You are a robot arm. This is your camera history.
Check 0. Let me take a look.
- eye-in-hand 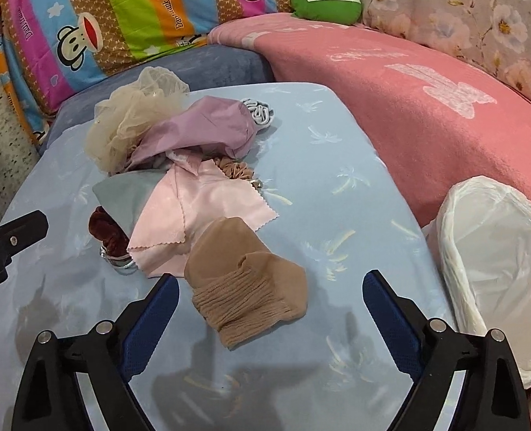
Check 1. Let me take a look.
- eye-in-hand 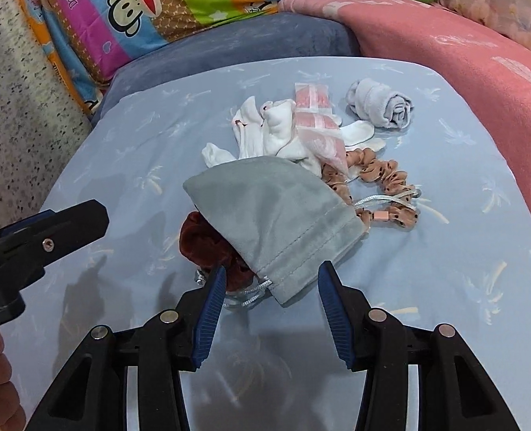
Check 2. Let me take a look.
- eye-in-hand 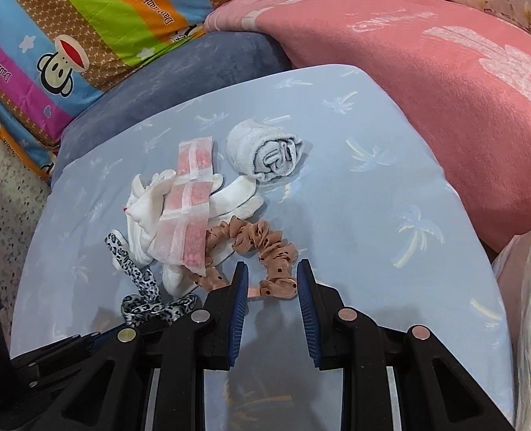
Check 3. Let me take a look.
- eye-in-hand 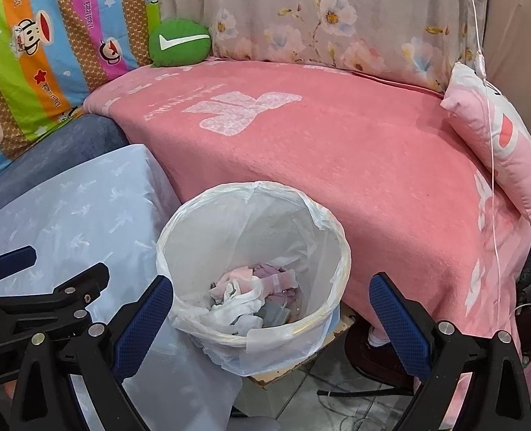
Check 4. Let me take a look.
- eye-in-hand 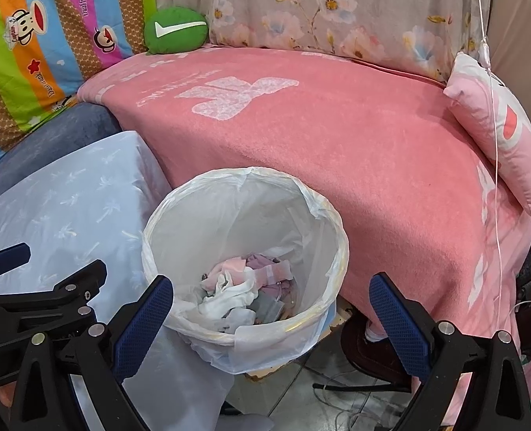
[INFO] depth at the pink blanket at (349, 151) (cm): 35
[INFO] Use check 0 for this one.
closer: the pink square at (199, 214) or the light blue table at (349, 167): pink square
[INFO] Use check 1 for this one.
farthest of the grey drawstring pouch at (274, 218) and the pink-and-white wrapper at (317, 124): pink-and-white wrapper
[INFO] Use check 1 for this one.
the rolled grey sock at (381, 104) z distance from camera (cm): 18
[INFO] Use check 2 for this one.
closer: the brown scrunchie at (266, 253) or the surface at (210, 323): surface at (210, 323)
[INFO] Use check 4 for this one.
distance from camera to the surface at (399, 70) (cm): 65
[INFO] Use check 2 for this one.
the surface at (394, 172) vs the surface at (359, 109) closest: surface at (394, 172)
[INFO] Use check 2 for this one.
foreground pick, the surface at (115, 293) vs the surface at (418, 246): surface at (418, 246)
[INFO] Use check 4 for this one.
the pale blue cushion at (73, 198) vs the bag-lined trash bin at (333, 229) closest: bag-lined trash bin
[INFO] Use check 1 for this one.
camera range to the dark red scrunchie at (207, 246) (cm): 14
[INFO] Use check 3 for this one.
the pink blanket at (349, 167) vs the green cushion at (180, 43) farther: green cushion
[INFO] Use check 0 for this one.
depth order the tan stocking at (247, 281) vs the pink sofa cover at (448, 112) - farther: pink sofa cover
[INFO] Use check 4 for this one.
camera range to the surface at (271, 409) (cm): 68
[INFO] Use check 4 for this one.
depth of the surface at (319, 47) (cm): 78
